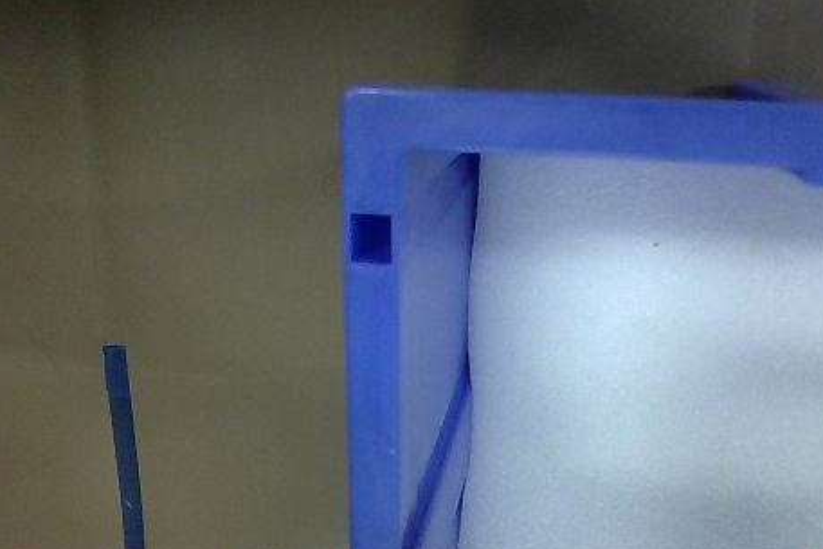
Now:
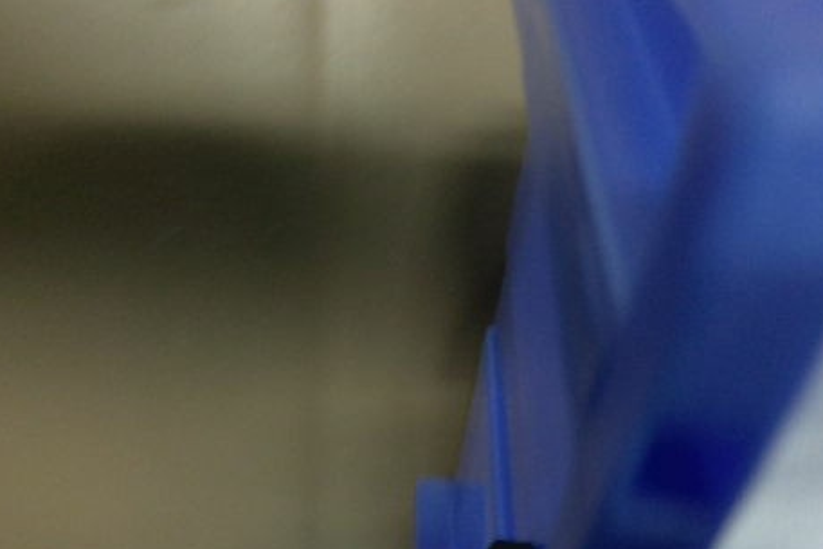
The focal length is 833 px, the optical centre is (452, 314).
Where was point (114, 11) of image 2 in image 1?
out of view
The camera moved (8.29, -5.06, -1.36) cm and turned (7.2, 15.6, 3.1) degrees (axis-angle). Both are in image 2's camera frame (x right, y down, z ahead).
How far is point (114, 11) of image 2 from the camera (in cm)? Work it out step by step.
Same point in image 1: out of view, so can't triangulate
Estimated depth ≈ 28.2 cm
